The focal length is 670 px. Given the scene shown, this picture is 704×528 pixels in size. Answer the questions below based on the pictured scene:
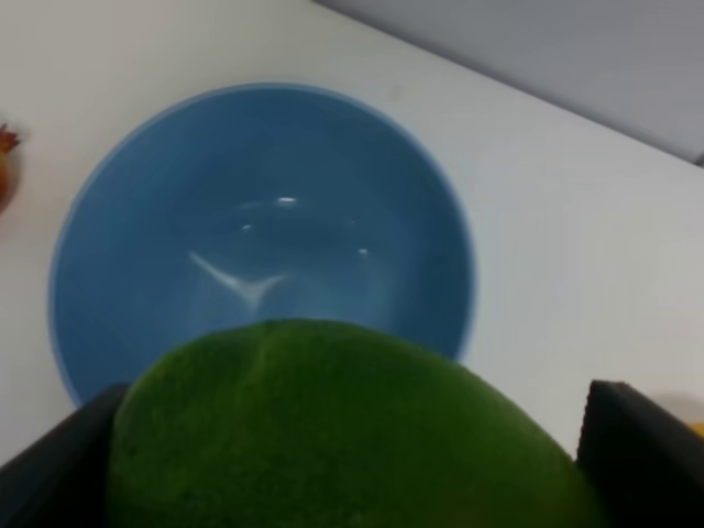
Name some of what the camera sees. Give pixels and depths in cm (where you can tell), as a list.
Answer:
- empty bowl (259, 235): 39.5 cm
- lime (331, 435)

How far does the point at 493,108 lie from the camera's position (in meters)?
0.423

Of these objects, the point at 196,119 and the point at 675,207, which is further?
the point at 675,207

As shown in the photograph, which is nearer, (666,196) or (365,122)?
(365,122)

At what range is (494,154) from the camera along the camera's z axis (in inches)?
16.33

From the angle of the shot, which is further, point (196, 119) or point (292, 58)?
point (292, 58)

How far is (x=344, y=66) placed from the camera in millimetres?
437

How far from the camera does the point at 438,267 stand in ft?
1.116

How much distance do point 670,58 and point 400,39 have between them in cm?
16.3

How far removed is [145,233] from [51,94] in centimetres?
16.0

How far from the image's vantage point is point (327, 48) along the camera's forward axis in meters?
0.441

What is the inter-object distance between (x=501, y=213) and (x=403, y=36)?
0.137 m

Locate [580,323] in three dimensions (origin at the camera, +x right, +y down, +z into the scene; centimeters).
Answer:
(12.8, 3.3, 38.0)

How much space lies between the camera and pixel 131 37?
1.492ft

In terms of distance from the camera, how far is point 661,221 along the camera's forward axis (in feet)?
1.293

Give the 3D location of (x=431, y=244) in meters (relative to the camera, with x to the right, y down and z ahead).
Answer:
(0.040, -0.010, 0.342)

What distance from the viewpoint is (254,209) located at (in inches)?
15.58

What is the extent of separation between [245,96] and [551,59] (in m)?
0.199
